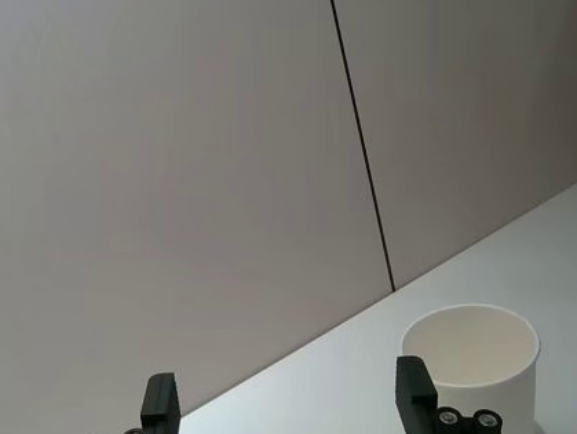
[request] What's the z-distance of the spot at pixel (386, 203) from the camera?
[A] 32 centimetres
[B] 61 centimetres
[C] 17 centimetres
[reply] [B] 61 centimetres
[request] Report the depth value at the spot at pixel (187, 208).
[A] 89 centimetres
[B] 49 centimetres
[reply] [B] 49 centimetres
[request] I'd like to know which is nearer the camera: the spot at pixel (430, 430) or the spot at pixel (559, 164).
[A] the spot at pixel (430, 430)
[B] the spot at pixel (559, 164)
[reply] [A] the spot at pixel (430, 430)
